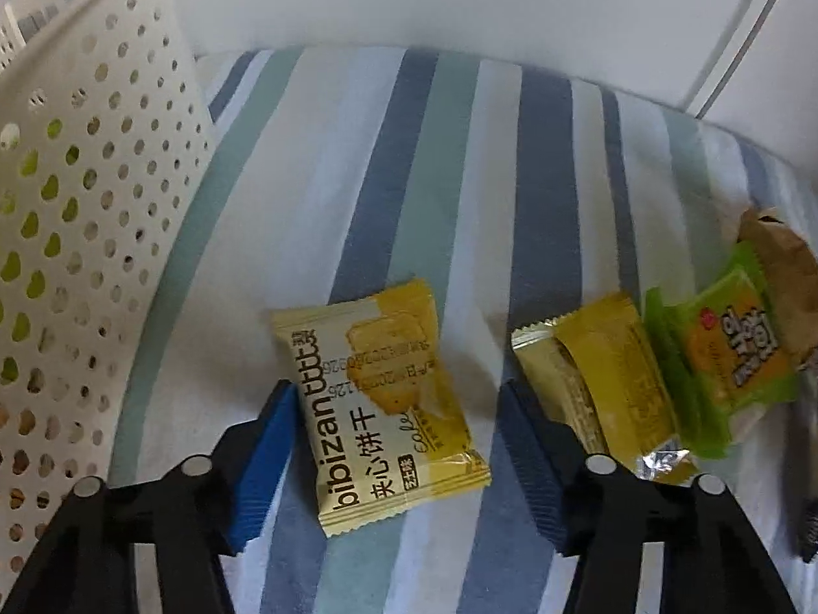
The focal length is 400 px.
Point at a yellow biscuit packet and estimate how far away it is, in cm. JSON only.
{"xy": [387, 431], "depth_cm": 10.7}
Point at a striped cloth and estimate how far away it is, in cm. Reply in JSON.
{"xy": [531, 194], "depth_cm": 15.2}
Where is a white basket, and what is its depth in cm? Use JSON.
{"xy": [113, 165], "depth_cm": 8.8}
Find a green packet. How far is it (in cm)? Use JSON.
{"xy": [722, 361], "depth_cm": 10.1}
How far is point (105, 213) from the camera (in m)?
0.09
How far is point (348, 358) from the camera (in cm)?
11.6
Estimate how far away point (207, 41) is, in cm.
18.0
